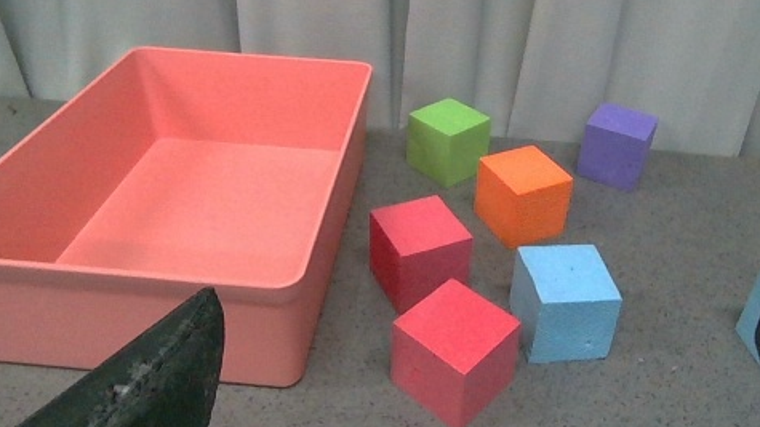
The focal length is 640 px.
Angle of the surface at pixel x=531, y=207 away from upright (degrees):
1°
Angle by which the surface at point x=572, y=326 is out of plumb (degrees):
0°
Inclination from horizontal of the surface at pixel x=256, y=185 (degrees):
1°
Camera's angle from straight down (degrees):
55°
